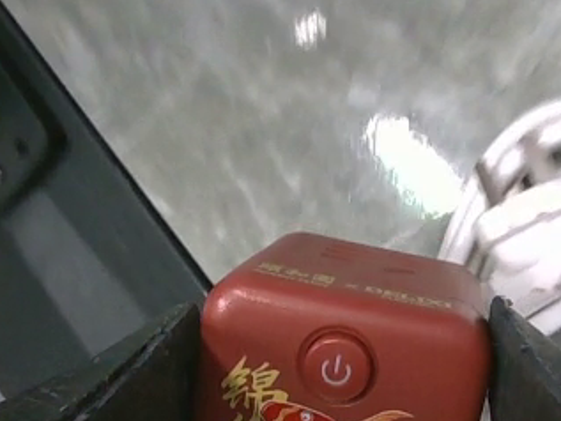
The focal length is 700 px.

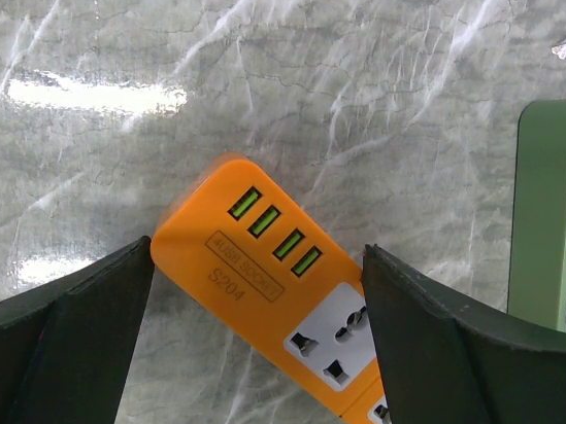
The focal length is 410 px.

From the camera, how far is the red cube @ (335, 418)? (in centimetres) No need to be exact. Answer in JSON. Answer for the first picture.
{"result_cm": 13}
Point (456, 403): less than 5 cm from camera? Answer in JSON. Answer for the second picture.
{"result": false}
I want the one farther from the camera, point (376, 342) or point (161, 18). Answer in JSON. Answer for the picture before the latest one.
{"result": "point (161, 18)"}
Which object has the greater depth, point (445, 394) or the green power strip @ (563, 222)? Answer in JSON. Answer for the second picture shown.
{"result": "green power strip @ (563, 222)"}
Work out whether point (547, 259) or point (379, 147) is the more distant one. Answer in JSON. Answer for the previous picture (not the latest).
{"result": "point (379, 147)"}
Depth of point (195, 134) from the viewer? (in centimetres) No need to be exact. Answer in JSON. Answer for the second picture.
{"result_cm": 16}
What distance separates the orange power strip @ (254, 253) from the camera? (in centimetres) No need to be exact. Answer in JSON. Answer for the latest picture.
{"result_cm": 14}
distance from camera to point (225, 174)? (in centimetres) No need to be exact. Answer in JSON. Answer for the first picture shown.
{"result_cm": 27}
